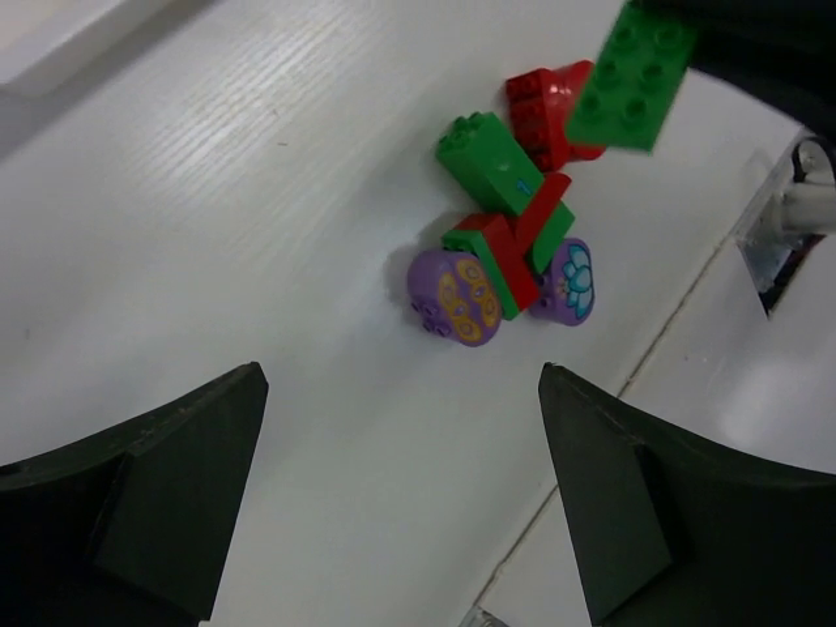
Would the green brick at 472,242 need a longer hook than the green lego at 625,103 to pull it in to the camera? yes
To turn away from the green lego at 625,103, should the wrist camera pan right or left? left
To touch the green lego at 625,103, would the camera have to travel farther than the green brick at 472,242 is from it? no
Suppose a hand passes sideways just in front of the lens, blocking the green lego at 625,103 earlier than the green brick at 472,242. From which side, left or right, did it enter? right
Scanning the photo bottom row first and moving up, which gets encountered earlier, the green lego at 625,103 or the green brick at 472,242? the green brick
